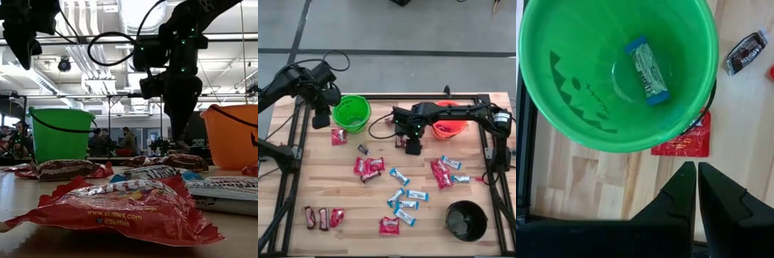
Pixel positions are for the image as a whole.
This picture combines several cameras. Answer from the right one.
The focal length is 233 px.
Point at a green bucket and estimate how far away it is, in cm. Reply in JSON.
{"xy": [552, 123], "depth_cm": 20.0}
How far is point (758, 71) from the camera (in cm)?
32.4
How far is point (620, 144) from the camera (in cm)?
20.2
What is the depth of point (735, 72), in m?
0.320
